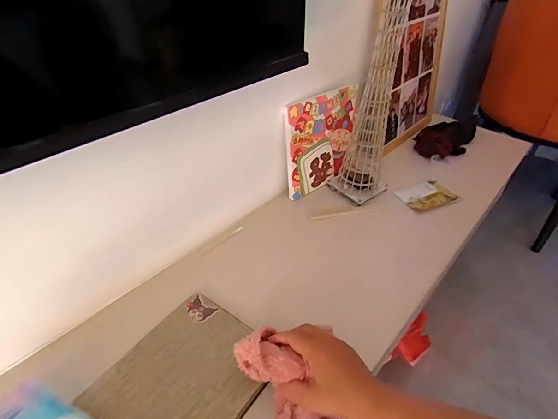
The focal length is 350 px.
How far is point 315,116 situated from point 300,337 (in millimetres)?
443

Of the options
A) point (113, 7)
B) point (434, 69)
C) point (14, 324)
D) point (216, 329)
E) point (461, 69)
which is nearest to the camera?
point (216, 329)

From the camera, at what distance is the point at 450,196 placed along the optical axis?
2.504ft

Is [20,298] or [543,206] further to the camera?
[543,206]

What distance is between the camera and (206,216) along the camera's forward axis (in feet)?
2.39

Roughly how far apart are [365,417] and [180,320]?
0.28 meters

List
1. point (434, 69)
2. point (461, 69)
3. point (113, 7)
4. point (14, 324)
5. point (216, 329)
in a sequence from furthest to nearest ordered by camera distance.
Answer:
point (461, 69) > point (434, 69) > point (113, 7) > point (14, 324) > point (216, 329)

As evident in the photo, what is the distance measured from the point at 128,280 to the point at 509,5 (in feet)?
4.22

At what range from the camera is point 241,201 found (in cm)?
74.4

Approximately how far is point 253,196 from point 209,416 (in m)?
0.44

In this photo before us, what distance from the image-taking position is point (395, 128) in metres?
0.91

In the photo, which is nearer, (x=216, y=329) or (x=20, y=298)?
(x=216, y=329)

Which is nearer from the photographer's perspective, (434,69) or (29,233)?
(29,233)

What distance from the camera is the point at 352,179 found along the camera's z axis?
2.448 ft

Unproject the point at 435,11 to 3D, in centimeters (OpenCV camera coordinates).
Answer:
(39.0, -49.4, 86.7)

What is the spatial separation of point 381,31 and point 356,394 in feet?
1.82

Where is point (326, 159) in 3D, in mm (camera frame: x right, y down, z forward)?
(104, -109, 762)

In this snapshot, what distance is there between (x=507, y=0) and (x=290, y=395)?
1242 millimetres

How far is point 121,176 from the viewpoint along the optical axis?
0.66 meters

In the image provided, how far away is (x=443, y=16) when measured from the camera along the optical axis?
2.980 ft

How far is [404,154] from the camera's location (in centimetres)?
93.5

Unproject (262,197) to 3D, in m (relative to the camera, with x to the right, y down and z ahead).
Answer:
(-0.036, -0.026, 0.746)

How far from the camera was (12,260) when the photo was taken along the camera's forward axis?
558mm
